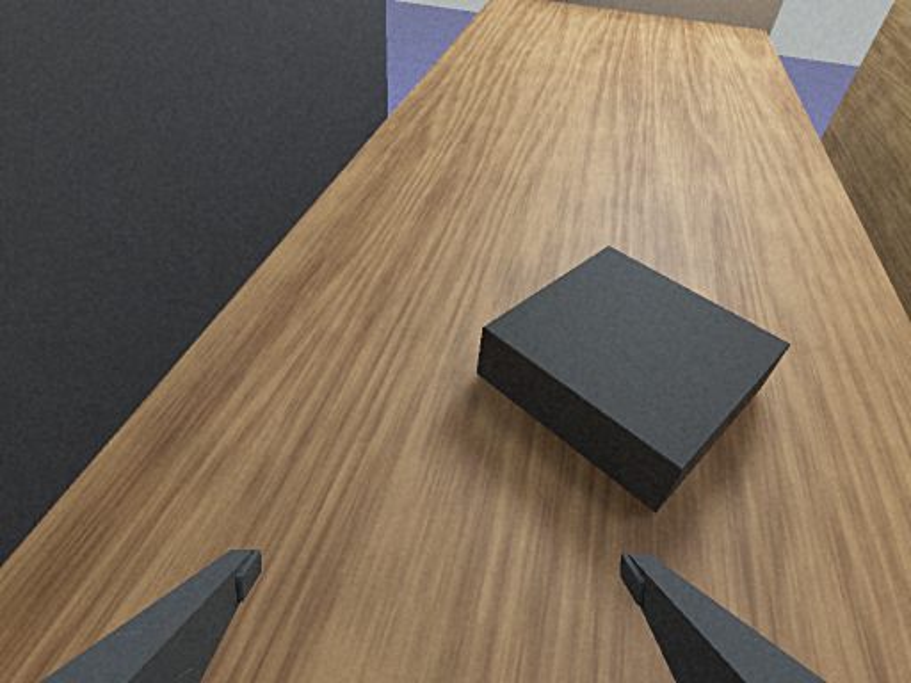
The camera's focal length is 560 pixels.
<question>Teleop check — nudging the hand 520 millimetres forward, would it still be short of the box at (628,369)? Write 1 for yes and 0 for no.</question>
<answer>0</answer>
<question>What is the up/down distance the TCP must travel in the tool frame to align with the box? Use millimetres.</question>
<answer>17 millimetres up.</answer>
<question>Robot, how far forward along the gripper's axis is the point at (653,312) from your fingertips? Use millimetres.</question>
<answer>255 millimetres.</answer>
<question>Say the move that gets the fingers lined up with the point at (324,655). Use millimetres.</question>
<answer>58 millimetres left, 108 millimetres down.</answer>
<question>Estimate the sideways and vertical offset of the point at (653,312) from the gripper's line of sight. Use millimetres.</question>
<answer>151 millimetres right, 50 millimetres up.</answer>
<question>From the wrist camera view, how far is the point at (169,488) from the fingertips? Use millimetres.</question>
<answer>247 millimetres.</answer>
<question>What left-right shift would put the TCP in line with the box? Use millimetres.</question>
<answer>119 millimetres right.</answer>
